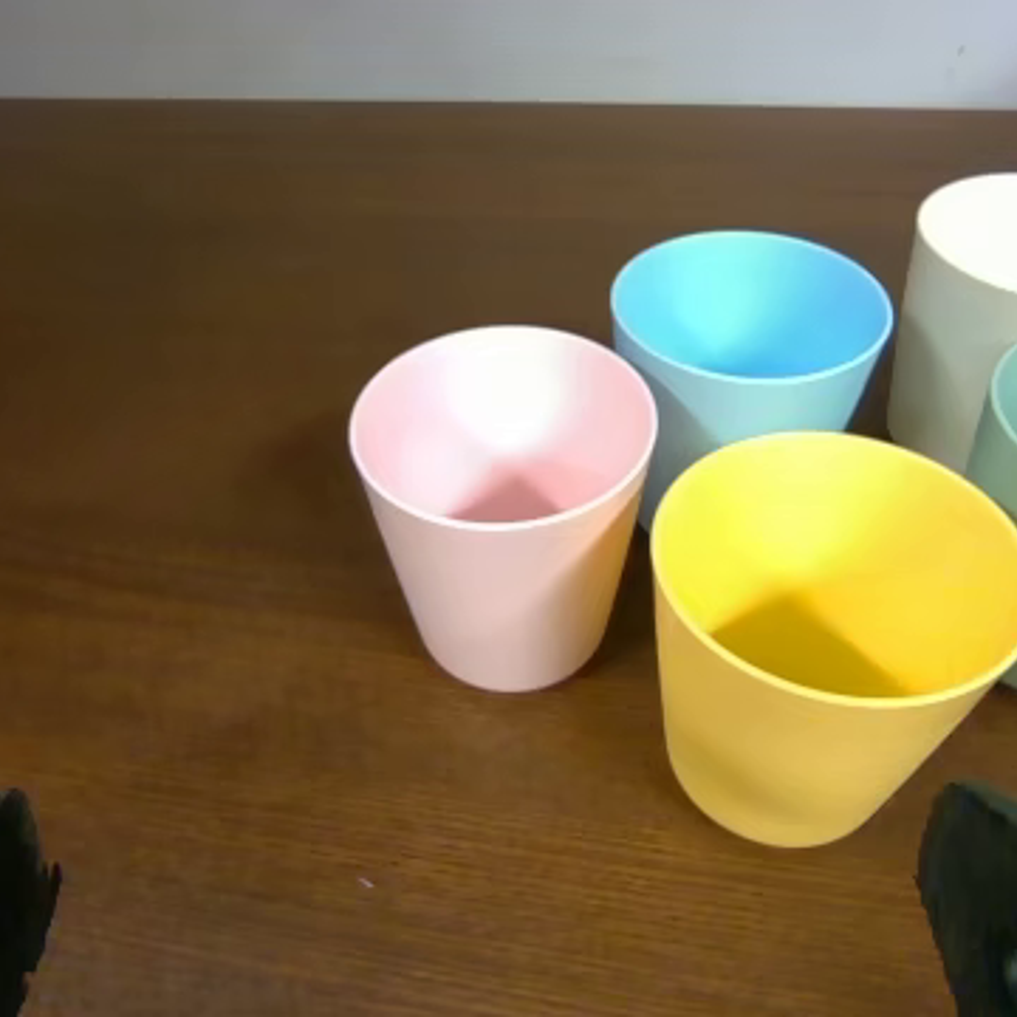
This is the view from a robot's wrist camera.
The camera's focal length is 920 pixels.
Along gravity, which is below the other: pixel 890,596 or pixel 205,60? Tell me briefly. Of pixel 890,596 and pixel 205,60, pixel 205,60 is lower.
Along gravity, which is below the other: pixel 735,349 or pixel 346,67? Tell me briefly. The one that's lower is pixel 346,67.
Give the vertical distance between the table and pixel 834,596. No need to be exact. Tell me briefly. Measured up from the table, pixel 834,596 is at 38 millimetres.
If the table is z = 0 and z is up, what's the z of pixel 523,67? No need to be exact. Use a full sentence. Relative to the table, the height of pixel 523,67 is 21 millimetres.
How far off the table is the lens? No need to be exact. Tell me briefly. The camera is 228 millimetres above the table.
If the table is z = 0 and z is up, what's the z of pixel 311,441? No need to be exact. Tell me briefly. Pixel 311,441 is 0 millimetres above the table.
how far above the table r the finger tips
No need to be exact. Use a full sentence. To bring its tips level with the table, the hand must descend 137 millimetres.
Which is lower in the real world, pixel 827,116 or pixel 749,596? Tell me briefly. Of pixel 827,116 and pixel 749,596, pixel 827,116 is lower.
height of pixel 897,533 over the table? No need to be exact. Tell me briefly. Pixel 897,533 is 65 millimetres above the table.
